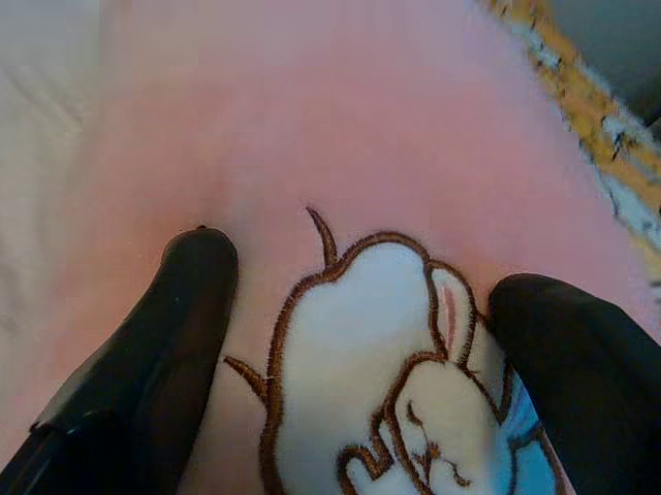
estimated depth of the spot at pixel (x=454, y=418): 0.089 meters
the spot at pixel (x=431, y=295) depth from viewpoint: 0.102 meters
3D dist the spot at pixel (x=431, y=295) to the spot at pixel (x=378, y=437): 0.035 meters
